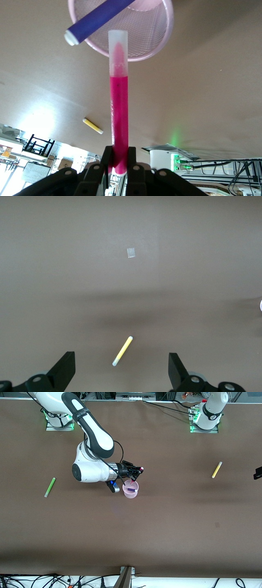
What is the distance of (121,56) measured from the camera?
0.403 ft

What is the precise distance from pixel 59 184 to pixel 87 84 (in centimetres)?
33.3

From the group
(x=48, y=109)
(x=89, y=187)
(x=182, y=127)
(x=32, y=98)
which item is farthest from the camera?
(x=48, y=109)

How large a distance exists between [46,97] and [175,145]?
53.5 cm

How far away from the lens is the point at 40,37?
0.305 m

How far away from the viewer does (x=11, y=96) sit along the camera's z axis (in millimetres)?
589

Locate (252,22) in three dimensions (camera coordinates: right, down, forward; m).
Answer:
(0.156, -0.099, 0.204)

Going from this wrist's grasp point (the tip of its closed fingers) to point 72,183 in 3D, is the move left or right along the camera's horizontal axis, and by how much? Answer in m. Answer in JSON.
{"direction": "left", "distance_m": 0.029}

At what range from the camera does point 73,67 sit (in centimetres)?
36.4

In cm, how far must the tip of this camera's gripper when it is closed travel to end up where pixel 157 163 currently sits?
69.3

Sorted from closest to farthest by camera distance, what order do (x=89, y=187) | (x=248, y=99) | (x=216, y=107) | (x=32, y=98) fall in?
(x=89, y=187) → (x=248, y=99) → (x=216, y=107) → (x=32, y=98)

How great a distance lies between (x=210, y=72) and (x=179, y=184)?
24.6cm

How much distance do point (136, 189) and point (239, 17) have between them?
0.236m

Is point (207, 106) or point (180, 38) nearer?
point (180, 38)

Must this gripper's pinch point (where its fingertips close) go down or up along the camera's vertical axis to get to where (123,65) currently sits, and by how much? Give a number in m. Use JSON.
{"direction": "up", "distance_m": 0.086}

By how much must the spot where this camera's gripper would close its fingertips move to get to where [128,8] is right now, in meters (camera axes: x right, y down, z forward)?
(0.005, -0.178, 0.042)

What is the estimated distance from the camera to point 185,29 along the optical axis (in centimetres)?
23.1

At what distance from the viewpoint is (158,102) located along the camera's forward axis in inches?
16.30

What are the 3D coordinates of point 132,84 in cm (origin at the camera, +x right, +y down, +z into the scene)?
(0.2, -3.3, 37.0)

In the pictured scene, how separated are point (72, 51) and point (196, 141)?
0.514 meters

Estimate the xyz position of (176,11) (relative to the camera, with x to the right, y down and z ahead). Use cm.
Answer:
(6.0, -11.8, 21.2)

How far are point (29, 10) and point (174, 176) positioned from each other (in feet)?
1.045

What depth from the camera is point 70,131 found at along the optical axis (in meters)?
0.826

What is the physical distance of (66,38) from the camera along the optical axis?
129 mm

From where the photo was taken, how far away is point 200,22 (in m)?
0.217

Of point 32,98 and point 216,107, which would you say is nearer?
point 216,107

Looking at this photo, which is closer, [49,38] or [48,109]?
[49,38]
